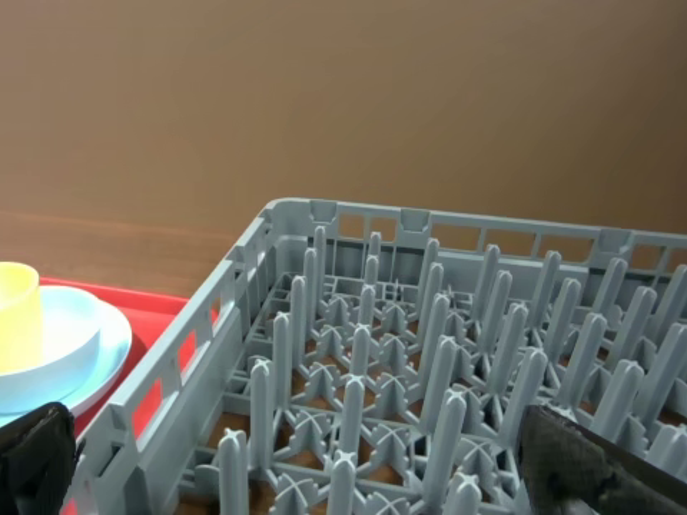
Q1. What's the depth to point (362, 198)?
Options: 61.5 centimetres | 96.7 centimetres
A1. 61.5 centimetres

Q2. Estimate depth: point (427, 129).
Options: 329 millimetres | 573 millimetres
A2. 573 millimetres

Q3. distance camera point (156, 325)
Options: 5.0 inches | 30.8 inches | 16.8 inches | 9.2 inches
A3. 16.8 inches

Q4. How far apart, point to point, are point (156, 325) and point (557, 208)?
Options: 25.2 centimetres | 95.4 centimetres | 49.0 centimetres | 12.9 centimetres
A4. 49.0 centimetres

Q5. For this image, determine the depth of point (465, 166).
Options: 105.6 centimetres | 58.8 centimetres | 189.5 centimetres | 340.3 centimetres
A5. 58.8 centimetres

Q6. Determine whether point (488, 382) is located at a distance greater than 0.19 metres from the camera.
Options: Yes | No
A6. Yes

